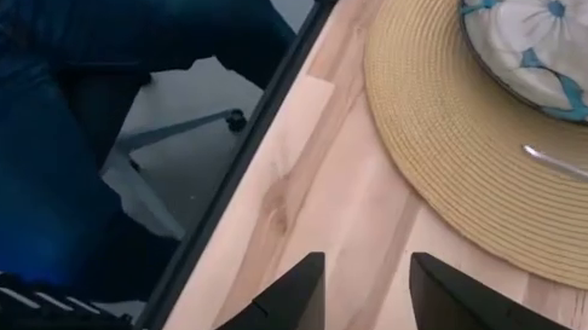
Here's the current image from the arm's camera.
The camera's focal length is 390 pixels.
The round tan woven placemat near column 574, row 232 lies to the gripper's right.
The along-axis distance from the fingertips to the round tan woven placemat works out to 6 in.
